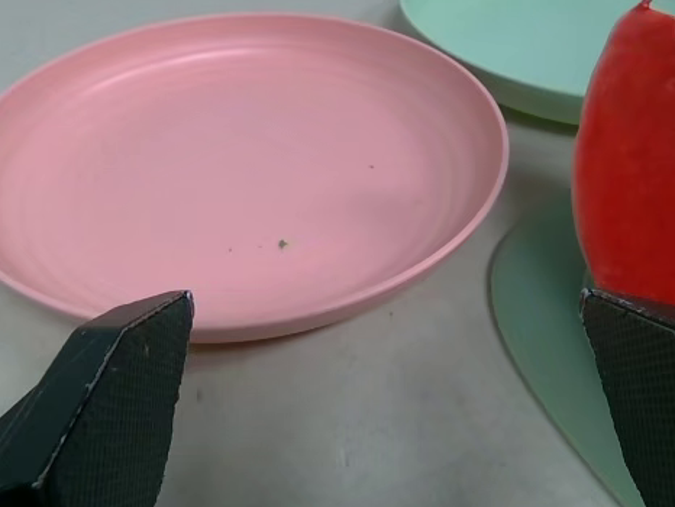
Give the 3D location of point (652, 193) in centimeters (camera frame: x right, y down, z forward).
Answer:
(7.9, -1.5, 14.2)

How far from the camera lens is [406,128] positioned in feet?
0.797

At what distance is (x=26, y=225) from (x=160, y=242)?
0.155ft

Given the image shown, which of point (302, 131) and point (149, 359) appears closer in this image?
point (149, 359)

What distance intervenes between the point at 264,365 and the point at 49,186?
0.381 feet

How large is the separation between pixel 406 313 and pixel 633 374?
9.8 cm

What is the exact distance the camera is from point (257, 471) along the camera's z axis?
0.143 meters

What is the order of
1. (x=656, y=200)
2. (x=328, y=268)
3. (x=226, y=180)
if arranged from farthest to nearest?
(x=226, y=180), (x=328, y=268), (x=656, y=200)

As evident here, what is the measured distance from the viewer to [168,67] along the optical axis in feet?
0.905

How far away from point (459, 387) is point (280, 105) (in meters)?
0.155

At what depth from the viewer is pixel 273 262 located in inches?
7.50

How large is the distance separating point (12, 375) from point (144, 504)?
0.106m

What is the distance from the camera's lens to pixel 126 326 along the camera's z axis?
0.254ft

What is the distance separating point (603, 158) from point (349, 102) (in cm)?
13.3

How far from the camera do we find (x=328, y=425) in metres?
0.153

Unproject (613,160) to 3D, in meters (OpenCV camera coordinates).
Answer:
(0.072, -0.025, 0.150)

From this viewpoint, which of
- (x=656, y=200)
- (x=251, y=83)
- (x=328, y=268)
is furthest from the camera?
(x=251, y=83)

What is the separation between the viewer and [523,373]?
0.531ft

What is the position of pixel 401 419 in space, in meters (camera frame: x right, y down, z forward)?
(0.017, 0.045, 0.154)

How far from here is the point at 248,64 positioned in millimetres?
280

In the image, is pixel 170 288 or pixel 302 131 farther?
pixel 302 131

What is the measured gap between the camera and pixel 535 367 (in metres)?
0.163

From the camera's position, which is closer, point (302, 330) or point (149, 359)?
point (149, 359)
